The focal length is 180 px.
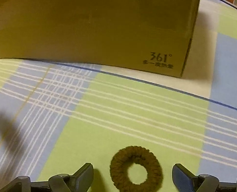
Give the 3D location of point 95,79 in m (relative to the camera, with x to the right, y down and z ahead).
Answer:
(-0.029, -0.021, 0.233)

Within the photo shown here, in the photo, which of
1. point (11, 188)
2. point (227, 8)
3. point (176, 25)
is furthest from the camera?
point (227, 8)

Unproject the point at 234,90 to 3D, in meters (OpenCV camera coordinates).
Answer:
(0.153, -0.012, 0.207)

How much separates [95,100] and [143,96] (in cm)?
5.5

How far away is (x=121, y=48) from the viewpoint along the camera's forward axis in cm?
21.2

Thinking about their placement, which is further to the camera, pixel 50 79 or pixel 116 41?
pixel 50 79

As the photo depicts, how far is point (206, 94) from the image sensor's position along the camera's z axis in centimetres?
20.7

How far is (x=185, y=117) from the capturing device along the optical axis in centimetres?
18.9

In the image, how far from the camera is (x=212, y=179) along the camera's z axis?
8.1cm

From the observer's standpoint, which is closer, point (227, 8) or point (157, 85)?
point (157, 85)

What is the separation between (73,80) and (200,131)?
0.167 meters

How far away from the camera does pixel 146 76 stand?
229 mm

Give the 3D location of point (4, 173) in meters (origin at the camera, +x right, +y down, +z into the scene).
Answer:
(-0.131, 0.081, 0.163)

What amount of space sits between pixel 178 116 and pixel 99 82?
4.08 inches

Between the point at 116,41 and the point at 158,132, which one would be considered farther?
the point at 116,41

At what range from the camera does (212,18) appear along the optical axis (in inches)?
12.83

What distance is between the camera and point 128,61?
0.227 metres

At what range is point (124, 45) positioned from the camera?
0.680 feet

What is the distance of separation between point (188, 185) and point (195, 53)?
0.692 ft

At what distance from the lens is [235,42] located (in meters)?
0.274

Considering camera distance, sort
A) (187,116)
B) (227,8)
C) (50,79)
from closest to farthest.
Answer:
(187,116), (50,79), (227,8)

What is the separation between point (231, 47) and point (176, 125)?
0.644 feet

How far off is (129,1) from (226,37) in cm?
22.4
